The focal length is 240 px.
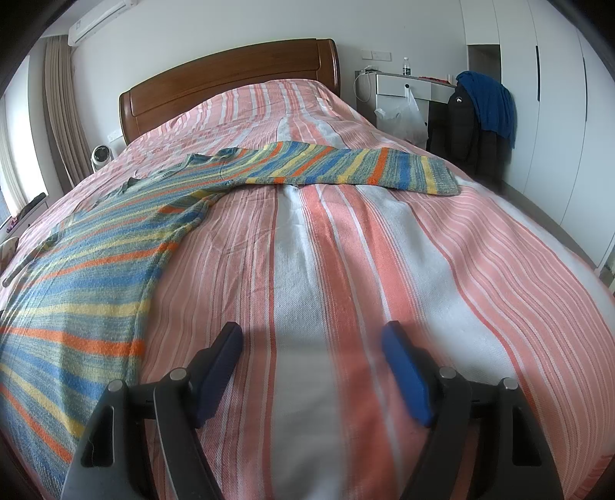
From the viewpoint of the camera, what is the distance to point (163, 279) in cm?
13.2

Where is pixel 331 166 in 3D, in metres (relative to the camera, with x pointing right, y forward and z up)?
(0.023, 0.247, 0.105)

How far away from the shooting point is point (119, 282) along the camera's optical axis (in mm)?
126

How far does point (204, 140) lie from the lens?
0.615m

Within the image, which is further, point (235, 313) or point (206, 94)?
point (206, 94)

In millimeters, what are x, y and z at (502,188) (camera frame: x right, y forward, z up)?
(1523, 1342, 580)

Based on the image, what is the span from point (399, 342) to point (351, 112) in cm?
127.3

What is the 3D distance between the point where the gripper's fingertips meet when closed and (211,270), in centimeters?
7.0

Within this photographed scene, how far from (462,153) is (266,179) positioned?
165.3cm

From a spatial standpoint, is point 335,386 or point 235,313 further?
point 235,313

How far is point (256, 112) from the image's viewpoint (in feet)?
3.646

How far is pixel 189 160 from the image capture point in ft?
1.214

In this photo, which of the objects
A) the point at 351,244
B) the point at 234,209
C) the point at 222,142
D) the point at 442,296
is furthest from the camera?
the point at 222,142

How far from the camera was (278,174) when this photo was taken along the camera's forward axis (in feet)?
0.811

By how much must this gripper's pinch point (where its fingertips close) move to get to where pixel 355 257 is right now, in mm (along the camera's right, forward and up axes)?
(25, 8, 39)

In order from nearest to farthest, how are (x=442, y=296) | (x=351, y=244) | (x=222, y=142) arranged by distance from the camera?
(x=442, y=296) < (x=351, y=244) < (x=222, y=142)

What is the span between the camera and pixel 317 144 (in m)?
0.326

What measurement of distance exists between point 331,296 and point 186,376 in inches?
3.02

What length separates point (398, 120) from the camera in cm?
126.2

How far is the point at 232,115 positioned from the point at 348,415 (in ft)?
4.769

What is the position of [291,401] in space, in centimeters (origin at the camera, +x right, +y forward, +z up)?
(-0.7, 7.8, -5.3)

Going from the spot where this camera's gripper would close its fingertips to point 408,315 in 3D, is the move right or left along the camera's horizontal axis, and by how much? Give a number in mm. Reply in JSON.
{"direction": "right", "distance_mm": 45}

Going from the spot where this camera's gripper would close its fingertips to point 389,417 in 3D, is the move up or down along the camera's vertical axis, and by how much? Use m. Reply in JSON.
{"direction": "down", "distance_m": 0.020}

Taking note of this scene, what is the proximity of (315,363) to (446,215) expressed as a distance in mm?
146

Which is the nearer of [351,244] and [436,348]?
[436,348]

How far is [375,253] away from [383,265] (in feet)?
0.036

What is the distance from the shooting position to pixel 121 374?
7.8cm
